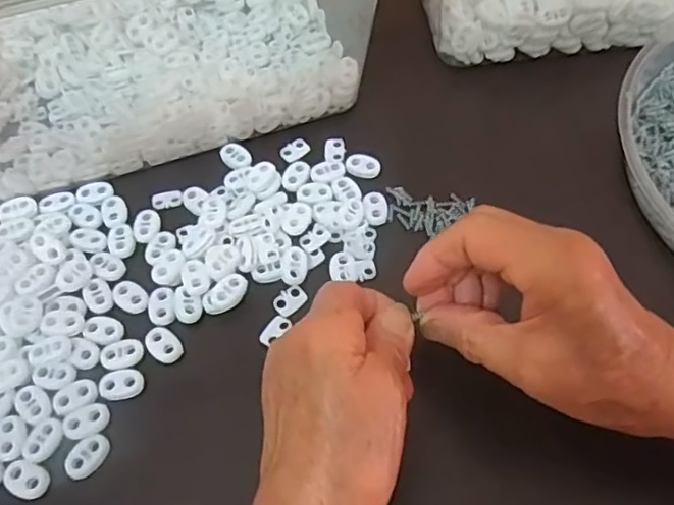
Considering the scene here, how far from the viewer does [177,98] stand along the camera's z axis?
1.269ft

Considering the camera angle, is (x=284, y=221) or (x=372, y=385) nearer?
(x=372, y=385)

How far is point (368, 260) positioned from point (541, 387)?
5.43 inches

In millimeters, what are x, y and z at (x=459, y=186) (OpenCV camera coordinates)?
(77, -42, 377)

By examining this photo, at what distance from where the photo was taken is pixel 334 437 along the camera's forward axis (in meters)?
0.22

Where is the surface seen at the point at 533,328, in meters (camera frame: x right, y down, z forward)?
(0.078, 0.030, 0.238)

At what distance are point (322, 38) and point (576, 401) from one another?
12.22 inches

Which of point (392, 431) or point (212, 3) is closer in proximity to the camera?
point (392, 431)

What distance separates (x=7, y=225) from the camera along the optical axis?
35.7 centimetres

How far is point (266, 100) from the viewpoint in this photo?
0.39m

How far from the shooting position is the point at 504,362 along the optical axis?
0.24 m

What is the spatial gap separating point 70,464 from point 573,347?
0.24 metres

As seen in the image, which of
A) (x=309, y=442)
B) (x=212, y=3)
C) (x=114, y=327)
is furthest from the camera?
(x=212, y=3)

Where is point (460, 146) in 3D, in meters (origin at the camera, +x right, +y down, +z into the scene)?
(0.082, -0.071, 0.396)

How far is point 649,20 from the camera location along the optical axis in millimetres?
405

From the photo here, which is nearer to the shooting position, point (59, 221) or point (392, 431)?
point (392, 431)

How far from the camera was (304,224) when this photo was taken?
35.4cm

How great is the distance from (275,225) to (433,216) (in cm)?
9.5

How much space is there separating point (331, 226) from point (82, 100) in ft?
0.65

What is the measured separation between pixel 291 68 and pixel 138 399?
240 mm

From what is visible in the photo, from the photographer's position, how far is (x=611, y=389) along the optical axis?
0.23 meters

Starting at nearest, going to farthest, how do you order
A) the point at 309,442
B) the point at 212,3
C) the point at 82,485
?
the point at 309,442 → the point at 82,485 → the point at 212,3

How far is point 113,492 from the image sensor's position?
29.5 centimetres
